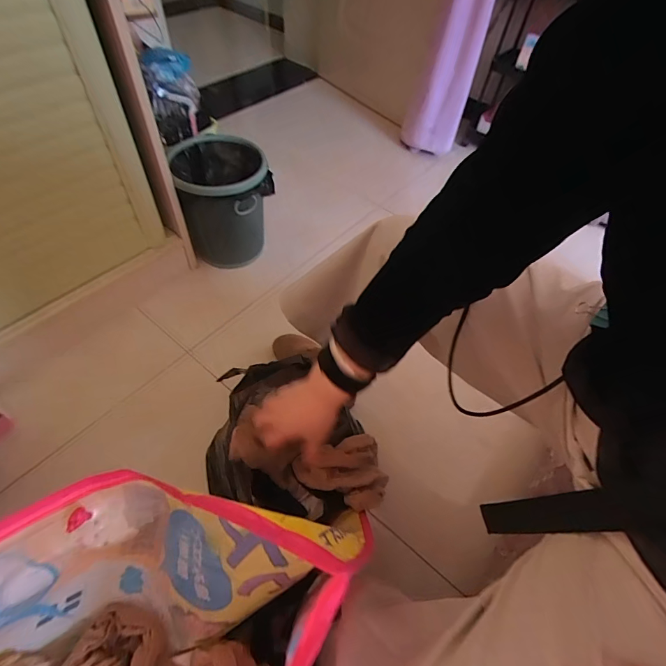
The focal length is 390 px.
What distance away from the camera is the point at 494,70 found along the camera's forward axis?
140.8 centimetres

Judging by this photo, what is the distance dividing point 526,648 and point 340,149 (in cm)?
148.3

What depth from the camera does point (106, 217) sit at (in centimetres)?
85.1

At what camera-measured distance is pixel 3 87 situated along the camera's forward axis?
0.62 meters

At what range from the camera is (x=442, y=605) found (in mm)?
417

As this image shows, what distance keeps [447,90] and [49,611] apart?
1.53 meters

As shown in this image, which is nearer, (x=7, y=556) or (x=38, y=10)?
(x=7, y=556)

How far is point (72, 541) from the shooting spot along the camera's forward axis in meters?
0.40

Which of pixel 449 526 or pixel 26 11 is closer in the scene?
pixel 26 11

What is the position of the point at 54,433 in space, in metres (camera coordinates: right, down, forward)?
(-0.659, 0.237, 0.920)

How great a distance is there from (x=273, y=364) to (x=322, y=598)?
1.447ft

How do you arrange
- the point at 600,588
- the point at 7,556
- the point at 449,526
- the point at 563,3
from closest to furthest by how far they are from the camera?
the point at 600,588 → the point at 7,556 → the point at 449,526 → the point at 563,3

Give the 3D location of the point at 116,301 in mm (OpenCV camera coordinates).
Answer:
(-529, -76, 951)

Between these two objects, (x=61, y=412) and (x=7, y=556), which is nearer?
(x=7, y=556)

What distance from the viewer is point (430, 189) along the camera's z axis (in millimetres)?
1426

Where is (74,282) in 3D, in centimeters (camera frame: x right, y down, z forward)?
(-57.9, -11.3, 87.0)

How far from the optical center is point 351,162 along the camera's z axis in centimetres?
140.9

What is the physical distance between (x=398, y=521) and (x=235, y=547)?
0.56 m

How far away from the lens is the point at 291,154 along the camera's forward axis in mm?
1270

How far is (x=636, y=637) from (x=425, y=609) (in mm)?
209

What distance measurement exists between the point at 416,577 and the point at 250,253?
2.825ft

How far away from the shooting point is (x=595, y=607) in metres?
0.28

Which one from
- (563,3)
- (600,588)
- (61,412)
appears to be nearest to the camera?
(600,588)
